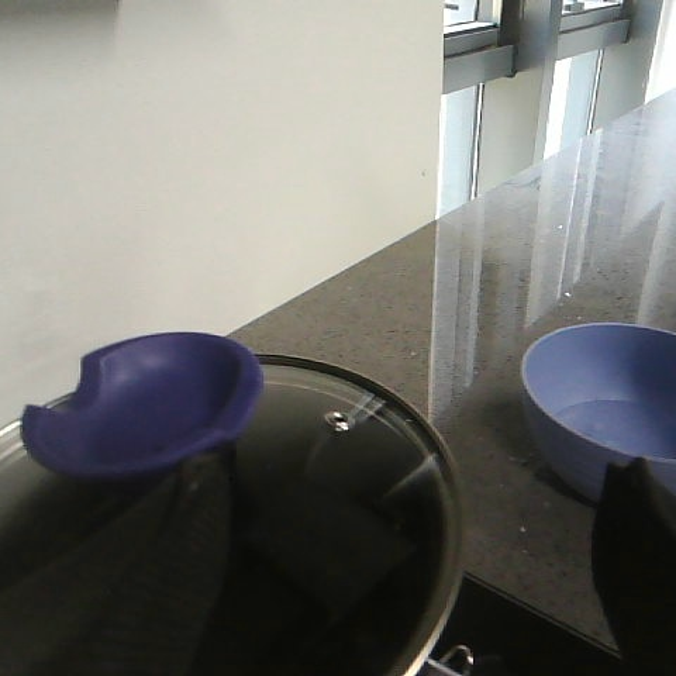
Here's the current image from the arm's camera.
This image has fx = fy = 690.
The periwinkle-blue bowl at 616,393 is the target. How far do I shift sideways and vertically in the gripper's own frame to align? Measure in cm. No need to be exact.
It's 14 centimeters to the right and 15 centimeters down in the gripper's frame.
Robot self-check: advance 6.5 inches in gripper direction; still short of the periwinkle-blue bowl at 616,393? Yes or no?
yes
